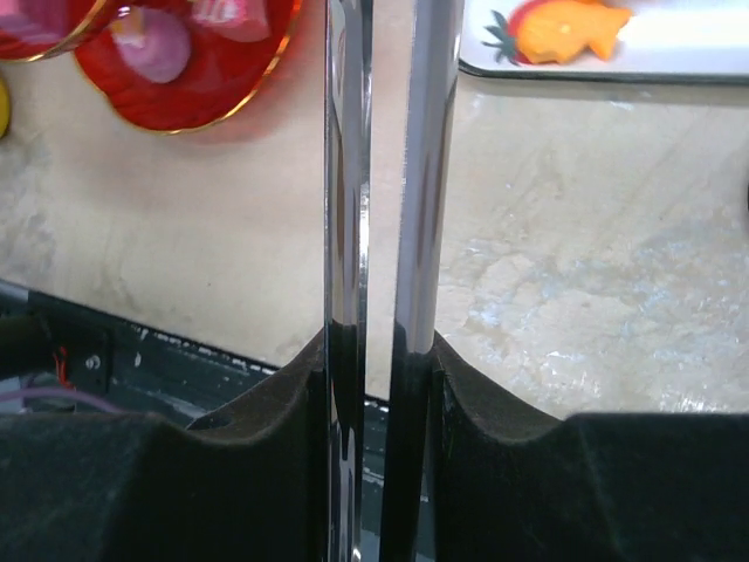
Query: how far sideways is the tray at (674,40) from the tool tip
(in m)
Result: Right 0.171 m
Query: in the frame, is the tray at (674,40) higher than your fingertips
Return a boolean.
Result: True
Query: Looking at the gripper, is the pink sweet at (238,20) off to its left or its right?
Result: Left
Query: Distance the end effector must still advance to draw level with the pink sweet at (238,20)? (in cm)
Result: 27.0 cm
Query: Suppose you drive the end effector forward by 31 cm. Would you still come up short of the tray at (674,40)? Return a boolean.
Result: False
